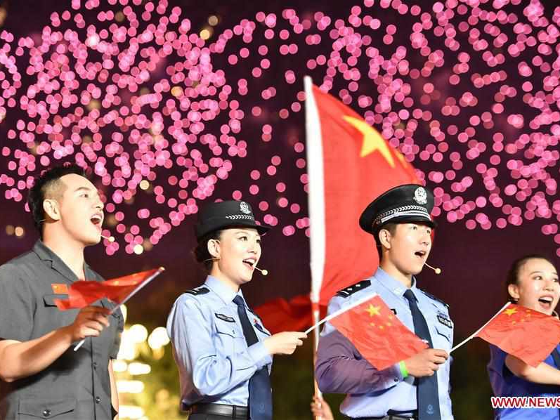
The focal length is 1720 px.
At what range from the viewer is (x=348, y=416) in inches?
233

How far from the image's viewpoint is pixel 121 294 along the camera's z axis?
185 inches

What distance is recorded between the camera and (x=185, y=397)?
5.86 m

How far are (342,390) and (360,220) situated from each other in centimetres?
99

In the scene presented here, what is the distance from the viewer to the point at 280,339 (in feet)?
18.6

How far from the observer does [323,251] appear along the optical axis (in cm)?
731

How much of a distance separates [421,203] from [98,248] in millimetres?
5831

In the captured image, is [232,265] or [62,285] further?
[232,265]

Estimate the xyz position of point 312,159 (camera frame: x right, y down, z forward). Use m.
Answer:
(0.14, -0.22, 7.51)

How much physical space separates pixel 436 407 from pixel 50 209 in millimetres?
1480

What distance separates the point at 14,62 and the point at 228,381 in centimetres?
565

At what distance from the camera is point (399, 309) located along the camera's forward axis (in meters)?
6.16

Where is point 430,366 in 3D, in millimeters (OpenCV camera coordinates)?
(492, 511, 5633)

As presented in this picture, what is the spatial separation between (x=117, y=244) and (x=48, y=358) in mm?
7070

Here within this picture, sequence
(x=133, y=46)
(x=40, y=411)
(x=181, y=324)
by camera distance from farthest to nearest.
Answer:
(x=133, y=46) > (x=181, y=324) > (x=40, y=411)

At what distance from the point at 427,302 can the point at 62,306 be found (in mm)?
2160

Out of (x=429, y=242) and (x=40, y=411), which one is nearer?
(x=40, y=411)

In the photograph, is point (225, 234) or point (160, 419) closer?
point (225, 234)

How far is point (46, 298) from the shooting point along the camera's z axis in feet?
16.5

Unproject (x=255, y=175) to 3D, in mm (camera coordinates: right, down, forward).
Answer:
(-167, -232, 11725)

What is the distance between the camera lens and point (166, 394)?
41.8 feet

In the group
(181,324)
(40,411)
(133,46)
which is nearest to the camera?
(40,411)

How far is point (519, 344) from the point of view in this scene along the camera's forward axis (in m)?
6.15
